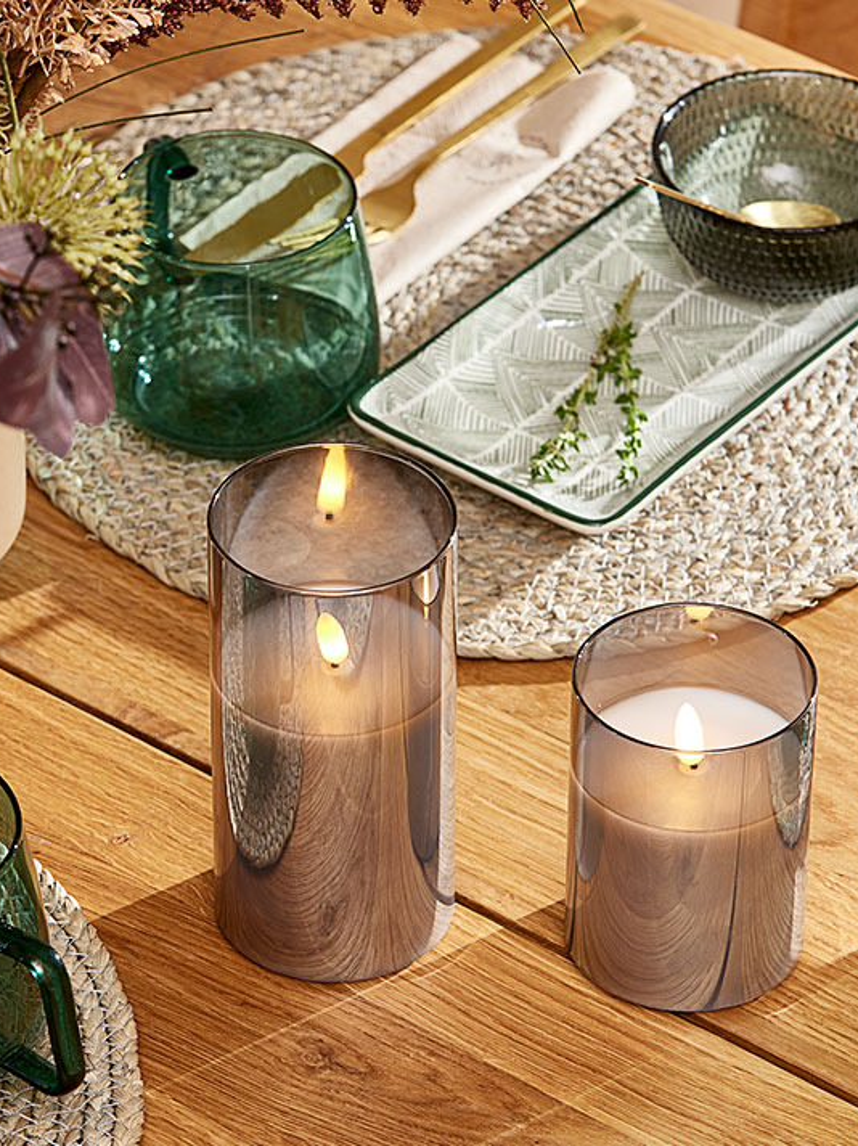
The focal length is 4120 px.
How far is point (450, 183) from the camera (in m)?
1.70
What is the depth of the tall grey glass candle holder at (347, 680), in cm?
131.1
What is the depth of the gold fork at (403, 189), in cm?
168.2
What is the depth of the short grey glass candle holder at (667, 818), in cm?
131.7
